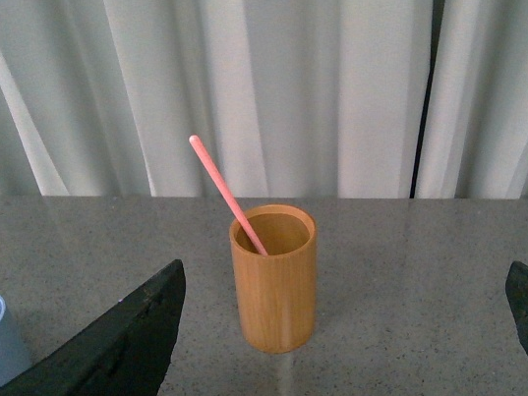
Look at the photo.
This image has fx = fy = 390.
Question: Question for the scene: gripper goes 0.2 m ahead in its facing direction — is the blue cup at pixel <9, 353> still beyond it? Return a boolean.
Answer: False

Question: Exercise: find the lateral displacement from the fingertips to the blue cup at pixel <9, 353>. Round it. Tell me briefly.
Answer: That's 0.25 m left.

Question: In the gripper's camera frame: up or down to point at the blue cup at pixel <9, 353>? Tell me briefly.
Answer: Camera frame says down.

